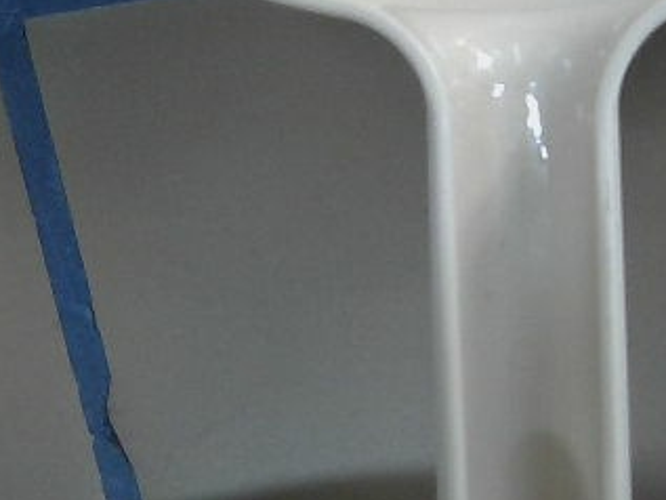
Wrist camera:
- Tell me how far into the scene the point at (305, 324) sits, measured from the camera. [centimeters] No need to be exact.
- 25 centimetres
- Can you measure the point at (68, 175) to the point at (366, 490)? [centimeters] No need to be exact.
- 11 centimetres
- Does the point at (654, 112) lie beyond 47 centimetres of the camera? Answer yes or no.
- no
- How far is the point at (305, 324) from the point at (654, 112)? [centimeters] No need to be exact.
- 10 centimetres
- What's the camera depth reading for the point at (68, 175)? [centimeters] No need to be exact.
- 26 centimetres
- How far apart are the point at (297, 133) and the point at (156, 32) in real space, point to point? [centimeters] No need to be exact.
- 4 centimetres
- Guess how far the point at (366, 490) is from the lens. [centimeters] No need to be exact.
- 26 centimetres
